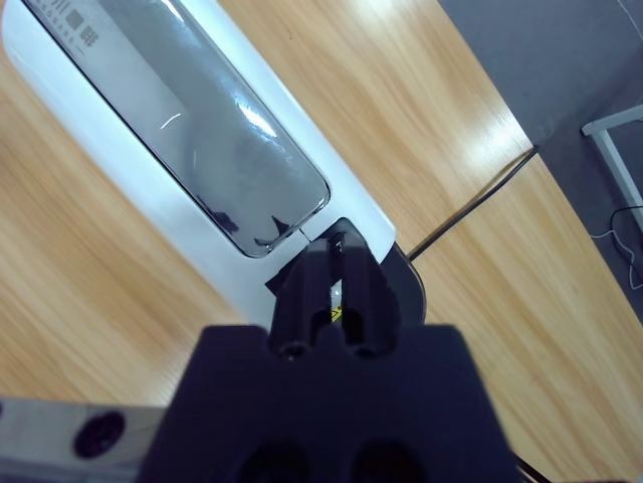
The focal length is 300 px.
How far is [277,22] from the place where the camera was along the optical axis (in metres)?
0.34

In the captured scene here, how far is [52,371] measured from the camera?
0.30 m

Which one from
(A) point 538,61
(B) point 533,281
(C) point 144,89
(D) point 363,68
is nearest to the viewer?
(C) point 144,89

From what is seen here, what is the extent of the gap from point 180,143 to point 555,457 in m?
0.62

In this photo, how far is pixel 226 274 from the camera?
134mm

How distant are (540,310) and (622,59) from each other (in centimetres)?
184.9

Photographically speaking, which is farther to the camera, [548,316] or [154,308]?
[548,316]

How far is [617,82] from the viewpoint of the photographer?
1397 millimetres

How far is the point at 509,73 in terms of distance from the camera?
125.8 cm

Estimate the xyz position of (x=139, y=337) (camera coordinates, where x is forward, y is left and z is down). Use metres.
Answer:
(0.315, 0.202, 0.087)

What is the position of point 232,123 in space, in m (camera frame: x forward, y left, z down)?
(0.127, 0.042, -0.057)

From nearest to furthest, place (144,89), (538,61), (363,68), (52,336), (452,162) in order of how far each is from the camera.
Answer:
(144,89) → (52,336) → (363,68) → (452,162) → (538,61)

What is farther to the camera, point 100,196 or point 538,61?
point 538,61

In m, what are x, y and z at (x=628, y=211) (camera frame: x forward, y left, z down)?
(1.417, -1.455, -0.214)

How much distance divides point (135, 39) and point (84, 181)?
0.823 ft

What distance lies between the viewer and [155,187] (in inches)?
4.97

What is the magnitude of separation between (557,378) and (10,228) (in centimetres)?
70.4

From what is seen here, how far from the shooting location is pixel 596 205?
1369 millimetres

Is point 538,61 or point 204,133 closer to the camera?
point 204,133

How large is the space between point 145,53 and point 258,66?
45 millimetres

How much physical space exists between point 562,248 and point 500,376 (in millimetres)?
208

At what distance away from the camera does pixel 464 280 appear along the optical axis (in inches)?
15.78

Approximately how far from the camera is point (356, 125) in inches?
14.33
